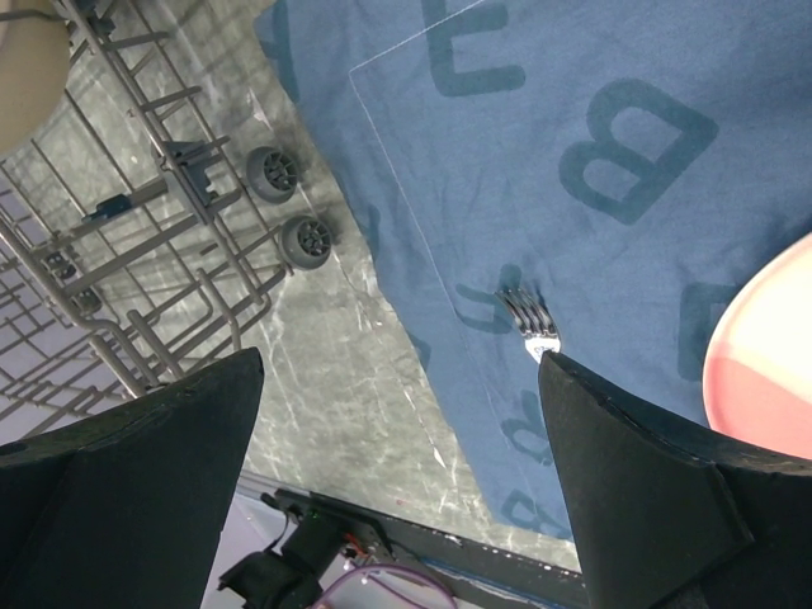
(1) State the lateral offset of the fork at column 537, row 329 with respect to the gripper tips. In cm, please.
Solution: Best guess: 7.3 cm right.
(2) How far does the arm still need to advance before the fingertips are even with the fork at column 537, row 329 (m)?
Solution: Approximately 0.087 m.
